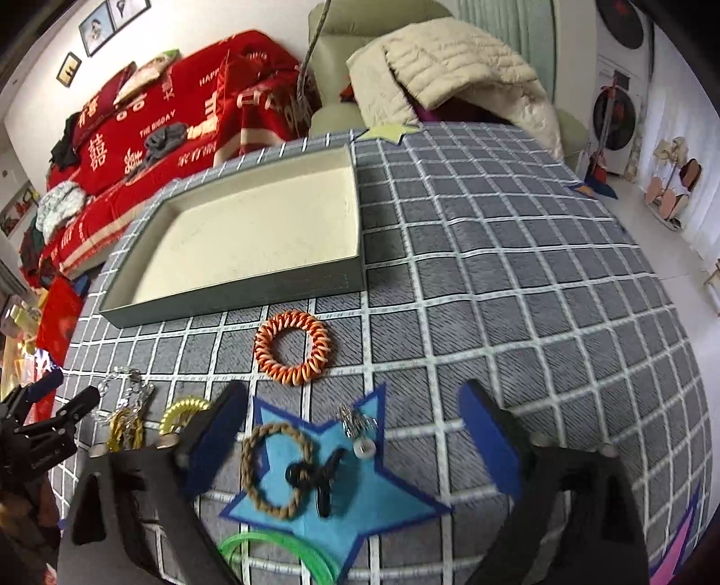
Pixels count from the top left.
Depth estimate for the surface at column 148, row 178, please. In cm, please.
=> Approx. 89.4 cm.
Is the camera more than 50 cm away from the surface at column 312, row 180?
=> No.
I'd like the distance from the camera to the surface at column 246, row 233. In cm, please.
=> Approx. 27.5 cm.
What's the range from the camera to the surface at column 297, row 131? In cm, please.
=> Approx. 84.0 cm.
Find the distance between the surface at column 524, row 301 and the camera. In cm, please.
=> Approx. 17.7 cm.
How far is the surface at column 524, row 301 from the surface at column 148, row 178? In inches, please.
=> Approx. 54.9 in.
